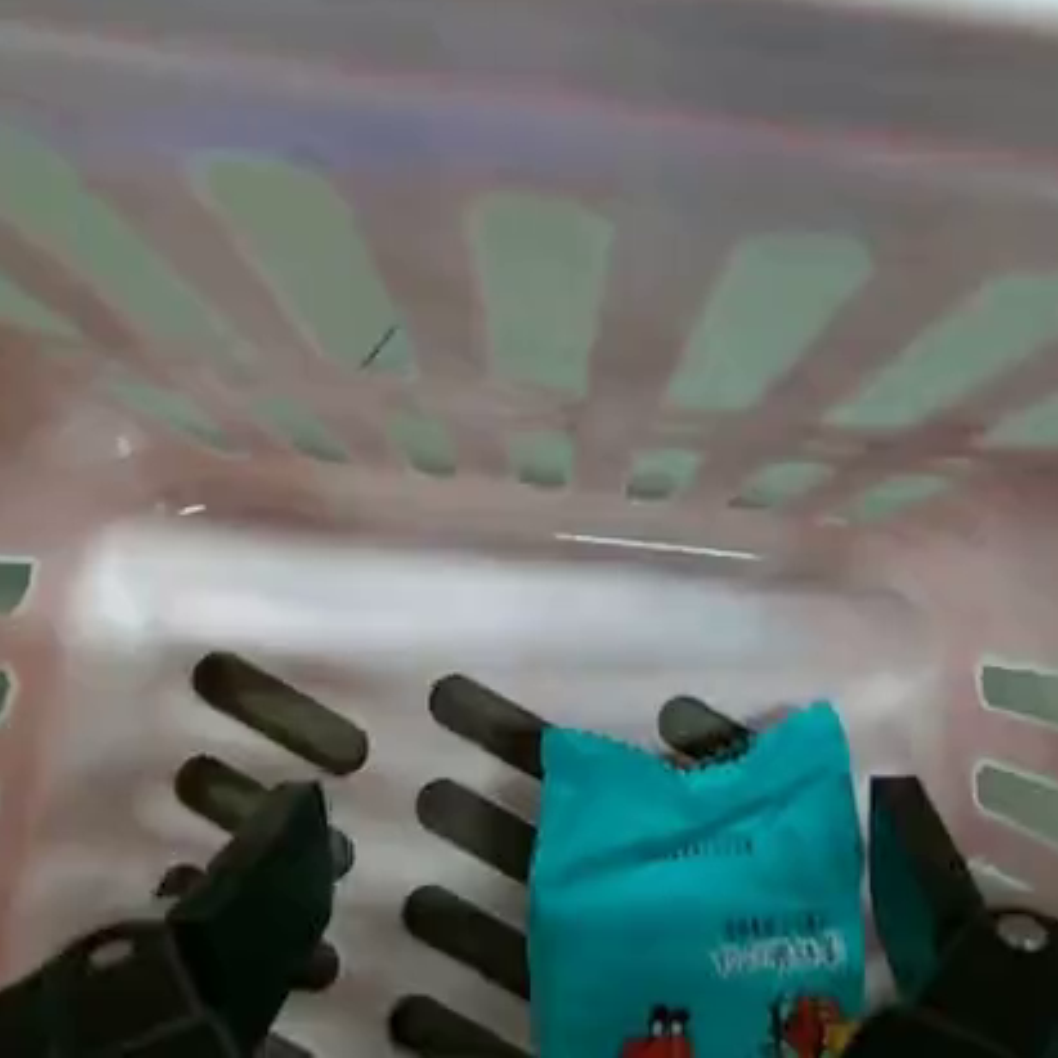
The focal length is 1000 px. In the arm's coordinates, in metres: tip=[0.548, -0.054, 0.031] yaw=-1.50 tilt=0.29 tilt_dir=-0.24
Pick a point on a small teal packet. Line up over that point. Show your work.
Small teal packet: pixel (696, 930)
Going straight down, the gripper lands at: (607, 791)
Offset right in the image ≈ 0.013 m
Offset up in the image ≈ -0.019 m
Image right, in the arm's axes = (cos(yaw), sin(yaw)) = (cos(-1.50), sin(-1.50)) = (0.071, -0.997)
Image up, in the arm's axes = (-sin(yaw), cos(yaw)) = (0.997, 0.071)
Move = offset right × image right + offset up × image up = 0.013 × (0.071, -0.997) + (-0.019) × (0.997, 0.071) = (-0.018, -0.014) m
Target = tip + move = (0.548, -0.054) + (-0.018, -0.014) = (0.530, -0.068) m
Distance to move = √((-0.018)² + (-0.014)²) = 0.023 m
Lined up already (within 0.02 m)? 0.023 ≥ 0.02, so no
